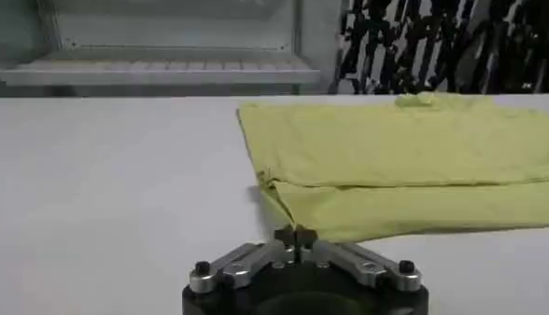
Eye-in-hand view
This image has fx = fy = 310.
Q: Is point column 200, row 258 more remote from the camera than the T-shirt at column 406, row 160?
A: No.
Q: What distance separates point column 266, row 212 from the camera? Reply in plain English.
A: The estimated depth of point column 266, row 212 from the camera is 25.9 cm.
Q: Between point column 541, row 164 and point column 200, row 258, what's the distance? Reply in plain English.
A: The distance separating point column 541, row 164 and point column 200, row 258 is roughly 39.3 cm.
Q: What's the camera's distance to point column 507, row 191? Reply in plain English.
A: The range from the camera to point column 507, row 191 is 30.0 cm.
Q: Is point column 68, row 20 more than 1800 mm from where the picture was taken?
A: No.
